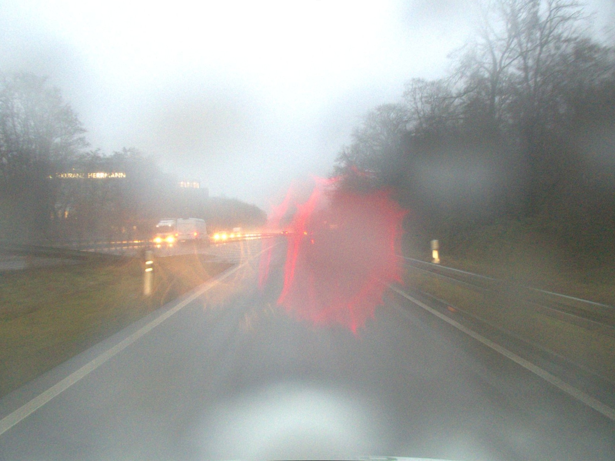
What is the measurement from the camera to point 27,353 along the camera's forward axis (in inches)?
296

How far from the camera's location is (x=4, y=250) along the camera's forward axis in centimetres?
1624

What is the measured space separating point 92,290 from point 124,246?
2524 millimetres

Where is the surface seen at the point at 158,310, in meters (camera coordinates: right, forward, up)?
(-2.89, 12.13, -1.49)

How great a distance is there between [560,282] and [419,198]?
657 cm

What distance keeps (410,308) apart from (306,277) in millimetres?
12298

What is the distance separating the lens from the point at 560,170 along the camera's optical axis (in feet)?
72.6

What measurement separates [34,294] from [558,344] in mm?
12112

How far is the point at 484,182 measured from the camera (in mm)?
37171

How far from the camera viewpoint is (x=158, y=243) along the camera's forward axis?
14.3 metres

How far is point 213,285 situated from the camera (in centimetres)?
1722

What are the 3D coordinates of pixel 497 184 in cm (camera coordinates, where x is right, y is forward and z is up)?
(1148, 3726, 264)

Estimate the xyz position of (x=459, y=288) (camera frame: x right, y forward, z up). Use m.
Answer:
(3.63, 14.81, -1.32)

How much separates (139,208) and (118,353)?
6754 millimetres

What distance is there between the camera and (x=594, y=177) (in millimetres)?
18868

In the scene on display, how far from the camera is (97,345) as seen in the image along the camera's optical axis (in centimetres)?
853

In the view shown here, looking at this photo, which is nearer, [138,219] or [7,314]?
[7,314]

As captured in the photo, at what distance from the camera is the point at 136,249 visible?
14.1 meters

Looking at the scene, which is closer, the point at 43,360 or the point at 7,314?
the point at 43,360

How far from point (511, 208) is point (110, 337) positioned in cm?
3009

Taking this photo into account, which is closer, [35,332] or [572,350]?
[572,350]

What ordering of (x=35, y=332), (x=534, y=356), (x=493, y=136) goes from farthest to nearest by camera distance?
(x=493, y=136)
(x=35, y=332)
(x=534, y=356)

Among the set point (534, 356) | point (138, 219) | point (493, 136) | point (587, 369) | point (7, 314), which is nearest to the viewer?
point (587, 369)
